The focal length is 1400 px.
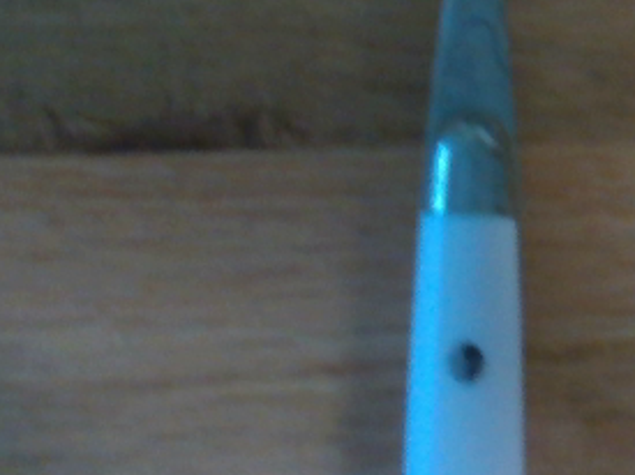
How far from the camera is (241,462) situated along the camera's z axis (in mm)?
208

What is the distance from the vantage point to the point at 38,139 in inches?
8.45

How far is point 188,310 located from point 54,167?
0.030m

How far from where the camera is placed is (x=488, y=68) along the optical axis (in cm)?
19.5

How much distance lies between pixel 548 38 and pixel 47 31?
0.076 meters

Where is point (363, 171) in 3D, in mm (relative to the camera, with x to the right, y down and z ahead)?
(7, -10, 209)

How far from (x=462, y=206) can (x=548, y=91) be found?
29 mm

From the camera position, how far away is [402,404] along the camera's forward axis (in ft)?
0.676

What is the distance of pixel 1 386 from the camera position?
0.213m

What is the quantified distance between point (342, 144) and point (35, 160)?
0.046 meters

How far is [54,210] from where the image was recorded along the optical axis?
8.41 inches

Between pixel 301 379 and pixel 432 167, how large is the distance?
38 millimetres

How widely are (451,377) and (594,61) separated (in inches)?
2.20

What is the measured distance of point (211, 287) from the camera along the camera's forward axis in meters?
0.210

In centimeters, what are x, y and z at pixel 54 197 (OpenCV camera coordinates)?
(-3.9, -0.6, 21.4)

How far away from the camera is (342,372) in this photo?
20.7cm

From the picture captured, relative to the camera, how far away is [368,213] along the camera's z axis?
208mm

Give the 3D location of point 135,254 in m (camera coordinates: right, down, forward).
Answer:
(-0.027, 0.002, 0.212)
